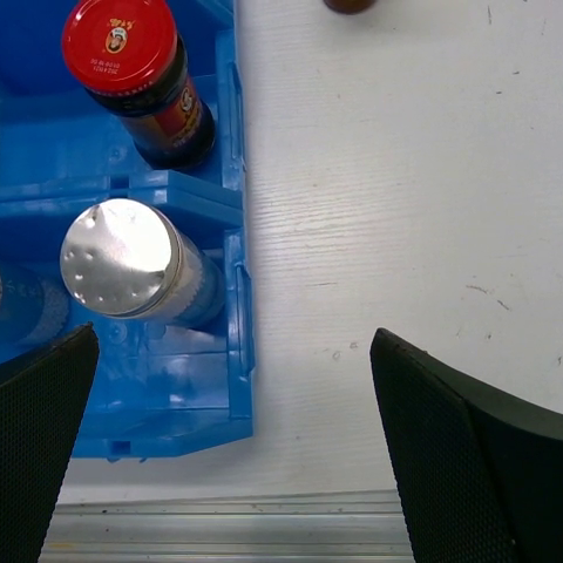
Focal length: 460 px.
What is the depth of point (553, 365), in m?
0.331
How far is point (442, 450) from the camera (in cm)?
9.4
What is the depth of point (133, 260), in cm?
21.8
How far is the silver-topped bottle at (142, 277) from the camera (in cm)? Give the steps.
True size ≈ 5.4 cm
Edge pixels: (137, 317), (151, 208)
Apparent size = √((151 - 137)² + (317 - 208)²) = 110 px
Depth = focal length · true size / apparent size = 460 · 5.4 / 110 = 22.6 cm
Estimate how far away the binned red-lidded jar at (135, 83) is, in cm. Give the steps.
True size ≈ 5.7 cm
Edge pixels: (96, 99), (187, 64)
Apparent size = √((187 - 96)² + (99 - 64)²) = 97 px
Depth = focal length · true size / apparent size = 460 · 5.7 / 97 = 27.0 cm
